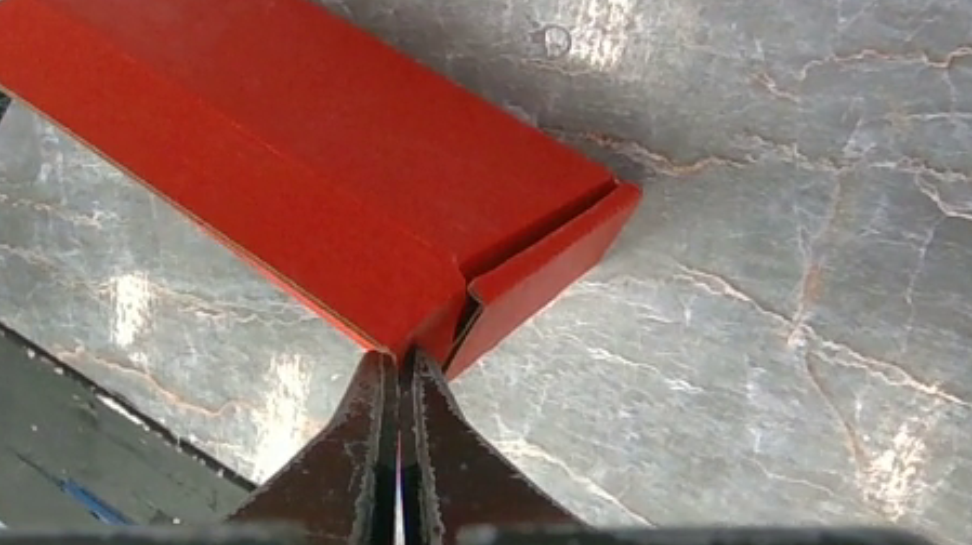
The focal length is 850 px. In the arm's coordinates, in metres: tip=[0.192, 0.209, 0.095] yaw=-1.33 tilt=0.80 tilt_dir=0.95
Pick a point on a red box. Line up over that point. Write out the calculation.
Red box: pixel (401, 202)
Where the gripper would land: (461, 329)
Error right in the picture ≈ -0.010 m
Error up in the picture ≈ 0.025 m
Picture right, in the arm's axes = (cos(yaw), sin(yaw)) = (cos(-1.33), sin(-1.33)) = (0.238, -0.971)
Picture up, in the arm's axes = (-sin(yaw), cos(yaw)) = (0.971, 0.238)
Move = error right · picture right + error up · picture up = -0.010 · (0.238, -0.971) + 0.025 · (0.971, 0.238) = (0.022, 0.016) m
Target = tip + move = (0.192, 0.209) + (0.022, 0.016) = (0.214, 0.225) m
Distance to move = √(0.022² + 0.016²) = 0.027 m
Lined up before moving (within 0.02 m)? 0.027 ≥ 0.02, so no
